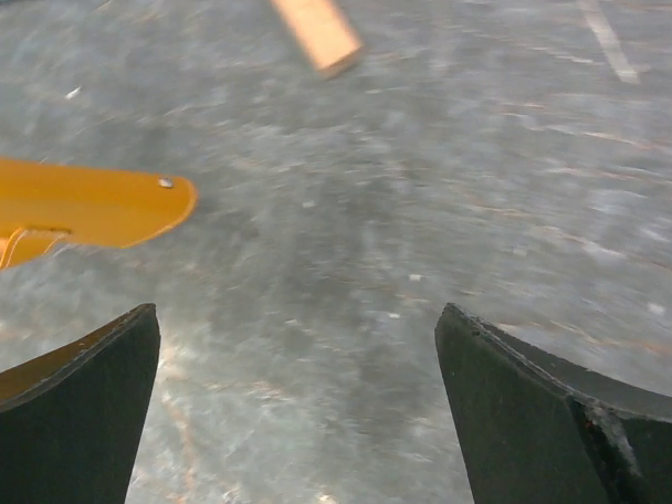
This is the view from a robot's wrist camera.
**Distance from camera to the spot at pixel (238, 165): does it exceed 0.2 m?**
yes

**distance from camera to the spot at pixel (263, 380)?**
26.3 cm

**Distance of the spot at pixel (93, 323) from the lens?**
27.3 cm

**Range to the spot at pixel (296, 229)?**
27.2 cm

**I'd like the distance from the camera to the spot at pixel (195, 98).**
28.7 cm

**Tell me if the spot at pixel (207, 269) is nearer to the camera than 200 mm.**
no

